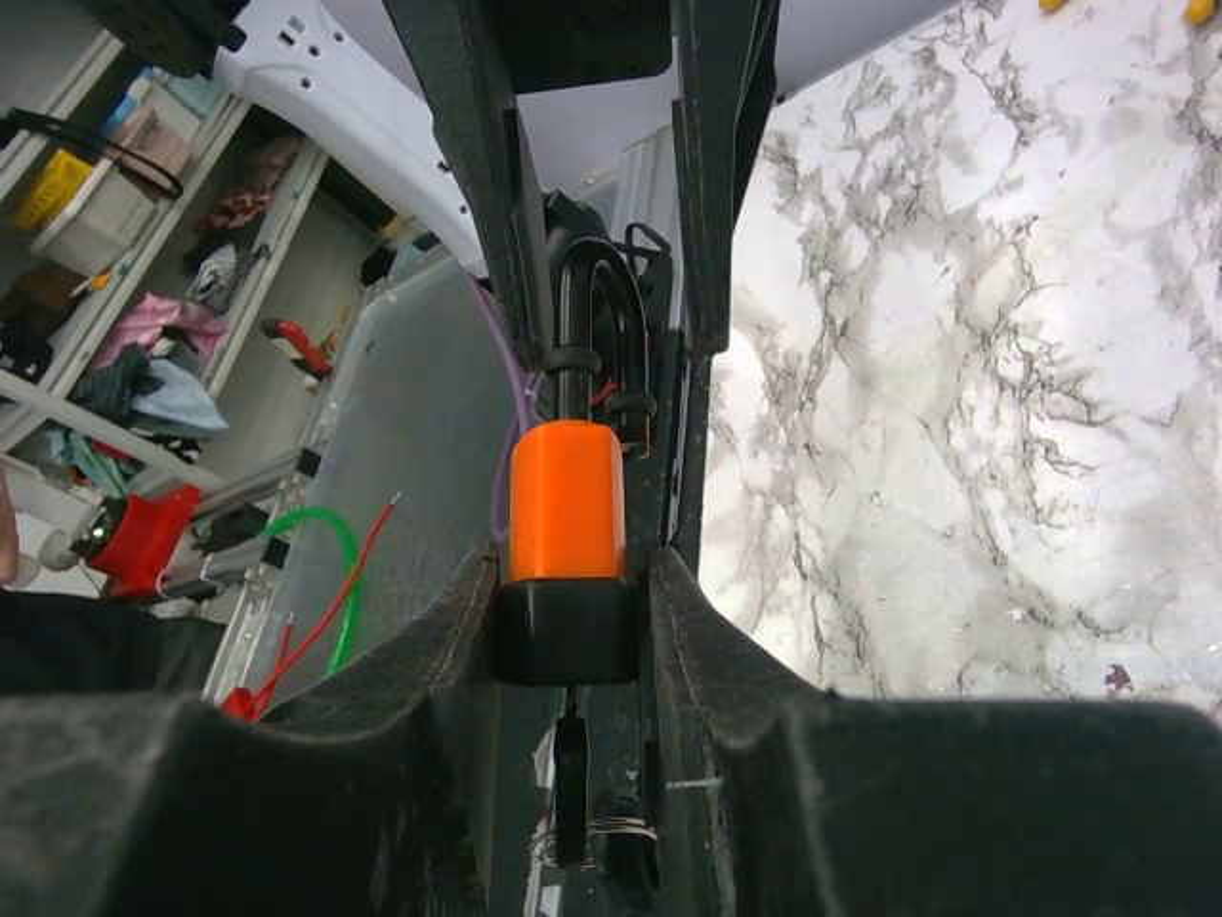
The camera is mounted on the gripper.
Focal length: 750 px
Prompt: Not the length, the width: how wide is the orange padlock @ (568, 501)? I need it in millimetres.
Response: 18 millimetres.

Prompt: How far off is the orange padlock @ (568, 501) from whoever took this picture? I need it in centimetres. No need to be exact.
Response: 12 centimetres.

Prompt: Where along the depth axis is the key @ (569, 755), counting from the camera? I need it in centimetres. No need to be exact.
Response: 12 centimetres.

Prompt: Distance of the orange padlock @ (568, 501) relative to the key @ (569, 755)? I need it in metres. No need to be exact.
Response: 0.04 metres.

